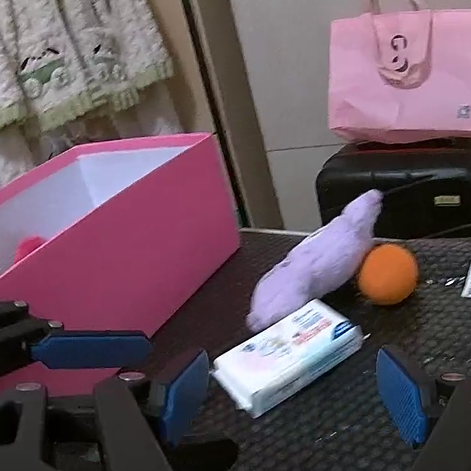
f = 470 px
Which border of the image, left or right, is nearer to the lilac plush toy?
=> right
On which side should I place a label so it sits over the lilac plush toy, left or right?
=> right
